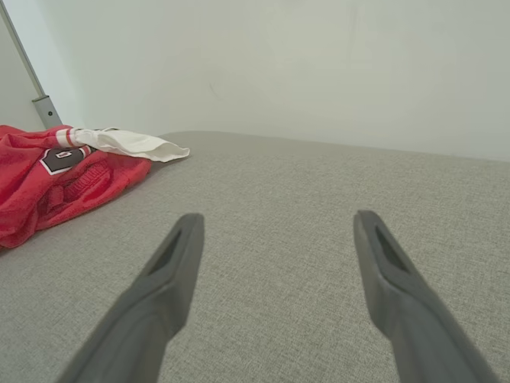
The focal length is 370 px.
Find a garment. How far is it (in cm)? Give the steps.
Location: (35, 177)
Opposite edges: (28, 132), (72, 217)
Apparent size = √((72 − 28)² + (217 − 132)²) = 96 px
Actual size ≈ 10.5 cm
Distance = focal length × actual size ÷ apparent size = 370 × 10.5 ÷ 96 = 40.5 cm
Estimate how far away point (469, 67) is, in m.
0.48
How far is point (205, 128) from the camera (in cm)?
81.9
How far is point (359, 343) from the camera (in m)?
0.21
